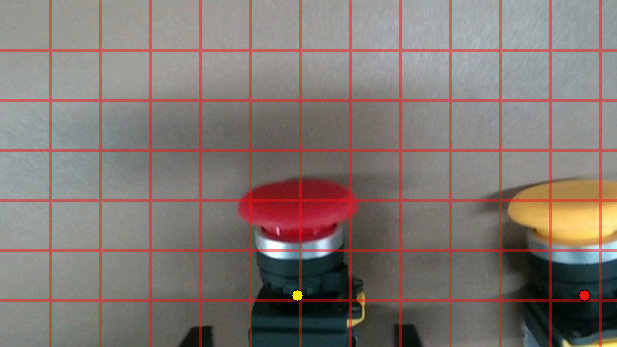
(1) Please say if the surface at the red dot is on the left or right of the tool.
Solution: right
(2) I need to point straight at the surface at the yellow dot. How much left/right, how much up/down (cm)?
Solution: left: 0.1; up: 2.5
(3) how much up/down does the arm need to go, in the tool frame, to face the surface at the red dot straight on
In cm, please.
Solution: up: 2.9
